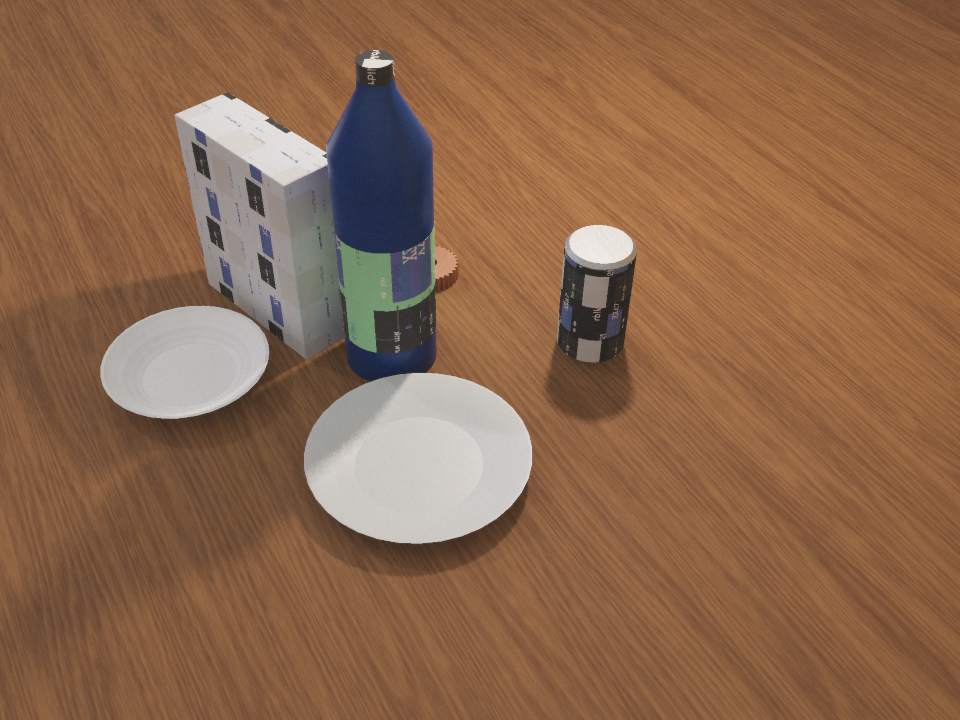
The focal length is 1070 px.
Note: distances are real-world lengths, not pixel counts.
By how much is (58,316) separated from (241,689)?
0.48 meters

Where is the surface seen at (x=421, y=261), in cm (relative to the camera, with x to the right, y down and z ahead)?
(-5.1, -8.6, 93.2)

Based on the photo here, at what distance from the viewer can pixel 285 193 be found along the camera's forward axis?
35.63 inches

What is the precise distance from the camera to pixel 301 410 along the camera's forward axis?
986 mm

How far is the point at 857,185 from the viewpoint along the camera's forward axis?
1268 mm

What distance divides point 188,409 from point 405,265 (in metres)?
0.24

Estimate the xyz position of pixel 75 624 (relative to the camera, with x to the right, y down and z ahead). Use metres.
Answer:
(-0.309, 0.202, 0.817)

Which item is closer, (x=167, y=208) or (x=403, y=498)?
(x=403, y=498)

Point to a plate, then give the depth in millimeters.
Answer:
(418, 458), 940 millimeters

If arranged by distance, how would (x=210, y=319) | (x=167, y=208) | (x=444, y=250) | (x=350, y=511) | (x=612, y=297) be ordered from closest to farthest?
(x=350, y=511), (x=612, y=297), (x=210, y=319), (x=444, y=250), (x=167, y=208)

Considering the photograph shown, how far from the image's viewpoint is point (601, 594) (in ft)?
2.77

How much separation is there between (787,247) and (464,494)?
501mm

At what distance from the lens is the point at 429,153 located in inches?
34.52

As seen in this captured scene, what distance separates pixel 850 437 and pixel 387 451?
0.42 meters

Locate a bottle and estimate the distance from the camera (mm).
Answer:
(383,226), 887 mm

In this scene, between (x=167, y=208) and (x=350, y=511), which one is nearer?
(x=350, y=511)

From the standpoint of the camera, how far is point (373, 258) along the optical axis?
2.988ft

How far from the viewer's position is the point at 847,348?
3.471ft

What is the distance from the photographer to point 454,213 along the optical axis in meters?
1.22
